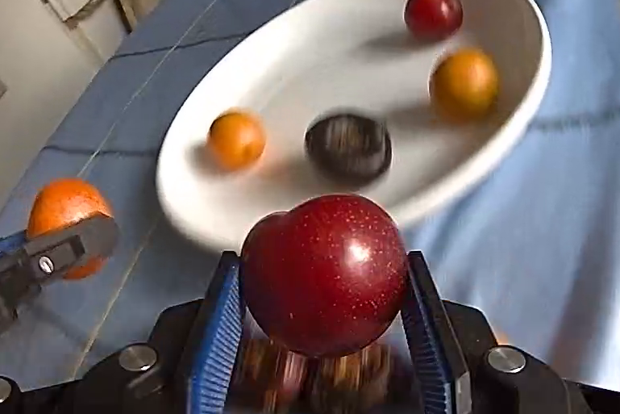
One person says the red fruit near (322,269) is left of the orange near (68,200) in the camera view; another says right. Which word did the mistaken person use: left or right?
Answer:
Left
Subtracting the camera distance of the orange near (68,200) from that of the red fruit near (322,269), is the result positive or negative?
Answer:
Negative
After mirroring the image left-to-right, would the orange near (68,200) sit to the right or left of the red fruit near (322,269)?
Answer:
Right
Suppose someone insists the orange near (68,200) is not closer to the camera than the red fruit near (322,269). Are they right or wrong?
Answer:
Right
